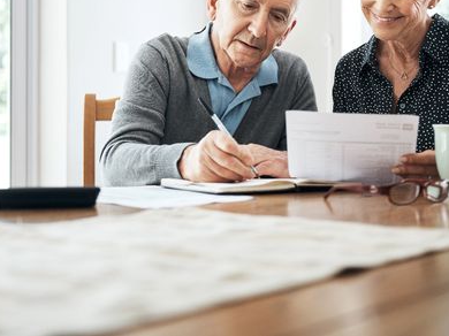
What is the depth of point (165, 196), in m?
1.243
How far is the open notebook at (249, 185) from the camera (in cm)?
138.8
